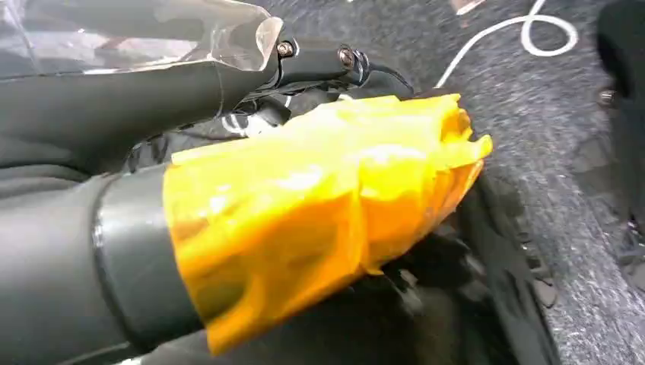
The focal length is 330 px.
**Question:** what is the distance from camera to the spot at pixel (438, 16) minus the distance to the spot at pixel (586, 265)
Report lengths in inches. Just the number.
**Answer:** 4.6

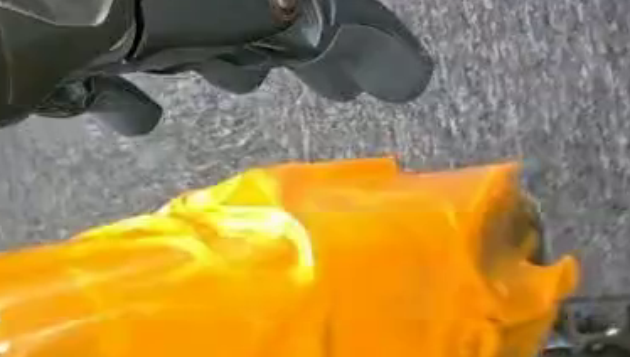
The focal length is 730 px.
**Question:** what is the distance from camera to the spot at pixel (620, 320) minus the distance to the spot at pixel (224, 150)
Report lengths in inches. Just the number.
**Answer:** -8.7

